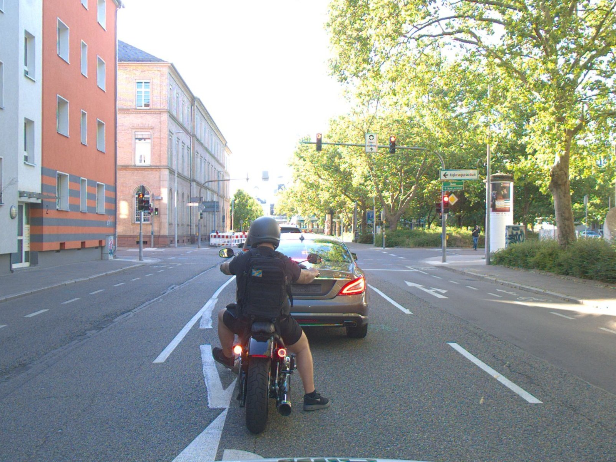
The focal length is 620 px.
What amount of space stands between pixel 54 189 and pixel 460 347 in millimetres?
18446

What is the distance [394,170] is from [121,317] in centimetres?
4277

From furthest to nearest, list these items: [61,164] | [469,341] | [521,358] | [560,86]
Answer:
[61,164]
[560,86]
[469,341]
[521,358]

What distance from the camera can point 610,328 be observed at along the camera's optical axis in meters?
10.4

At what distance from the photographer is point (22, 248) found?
2106 cm

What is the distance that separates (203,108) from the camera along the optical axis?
6397cm

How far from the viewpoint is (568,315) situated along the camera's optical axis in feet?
38.9

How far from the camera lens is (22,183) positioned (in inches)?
785

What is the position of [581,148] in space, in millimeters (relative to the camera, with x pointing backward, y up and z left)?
(-22041, 2780, -9591)

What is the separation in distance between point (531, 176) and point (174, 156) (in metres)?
35.0

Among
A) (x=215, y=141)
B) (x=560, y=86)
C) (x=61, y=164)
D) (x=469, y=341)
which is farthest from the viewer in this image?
(x=215, y=141)

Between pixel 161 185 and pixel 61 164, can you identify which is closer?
pixel 61 164

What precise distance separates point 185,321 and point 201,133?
57.7 m

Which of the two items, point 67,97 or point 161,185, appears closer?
point 67,97

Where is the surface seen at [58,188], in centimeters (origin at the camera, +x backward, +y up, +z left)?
(-2408, 159, 976)

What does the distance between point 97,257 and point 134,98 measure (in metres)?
22.4

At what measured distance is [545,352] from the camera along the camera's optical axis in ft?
26.6

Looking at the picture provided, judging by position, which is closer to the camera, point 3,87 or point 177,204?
point 3,87

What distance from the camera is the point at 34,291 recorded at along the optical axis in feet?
49.8

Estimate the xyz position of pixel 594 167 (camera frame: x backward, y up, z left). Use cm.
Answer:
(-2653, 257, -1212)

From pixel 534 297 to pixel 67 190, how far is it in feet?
58.3

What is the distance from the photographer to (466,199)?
61.2m

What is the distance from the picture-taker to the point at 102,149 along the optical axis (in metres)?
29.2
